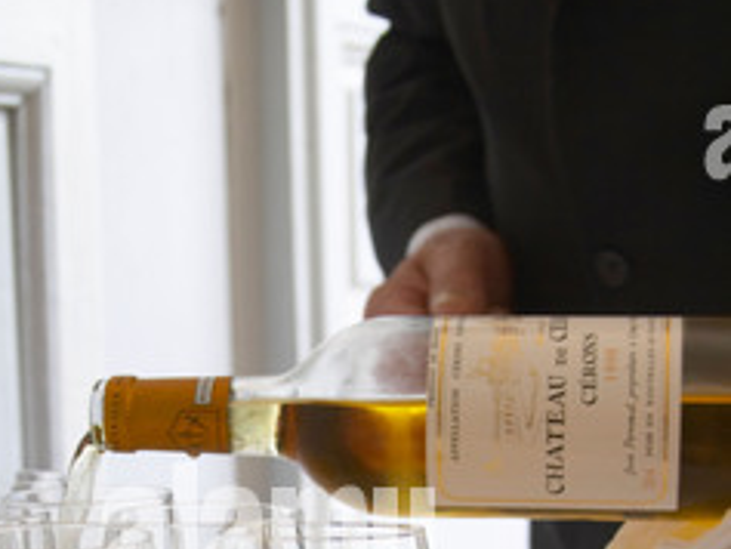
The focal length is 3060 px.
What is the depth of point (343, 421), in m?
1.211
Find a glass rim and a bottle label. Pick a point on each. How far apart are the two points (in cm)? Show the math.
Glass rim: at (44, 547), depth ≈ 96.4 cm
Bottle label: at (556, 414), depth ≈ 105.3 cm
Offset across the image ≈ 17.6 cm
Depth offset = 105.3 − 96.4 = 8.9 cm
Straight-line distance = √(offset across the image² + depth offset²) = √(17.6² + 8.9²) = 19.7 cm
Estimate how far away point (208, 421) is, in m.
1.136
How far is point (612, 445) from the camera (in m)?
1.054
